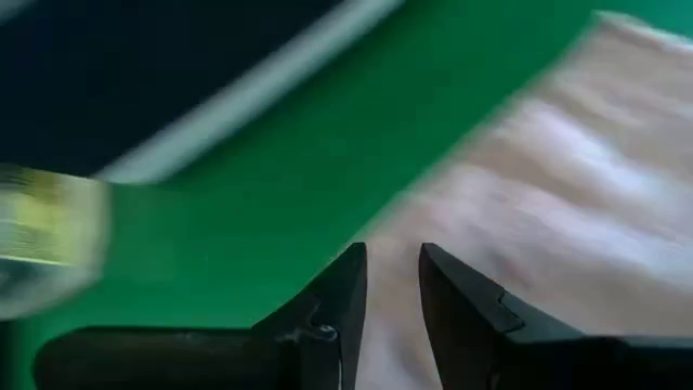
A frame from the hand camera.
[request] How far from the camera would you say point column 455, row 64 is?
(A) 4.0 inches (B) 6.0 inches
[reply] (B)
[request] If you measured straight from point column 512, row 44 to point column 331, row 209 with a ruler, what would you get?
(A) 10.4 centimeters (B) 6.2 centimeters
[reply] (A)
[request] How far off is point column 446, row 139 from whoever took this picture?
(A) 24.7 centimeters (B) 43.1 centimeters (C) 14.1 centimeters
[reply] (C)
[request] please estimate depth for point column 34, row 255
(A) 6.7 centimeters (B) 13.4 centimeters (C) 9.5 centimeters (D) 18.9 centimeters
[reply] (B)
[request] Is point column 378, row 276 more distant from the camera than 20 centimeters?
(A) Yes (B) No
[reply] (B)
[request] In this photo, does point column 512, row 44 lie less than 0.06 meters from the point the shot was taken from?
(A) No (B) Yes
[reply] (A)
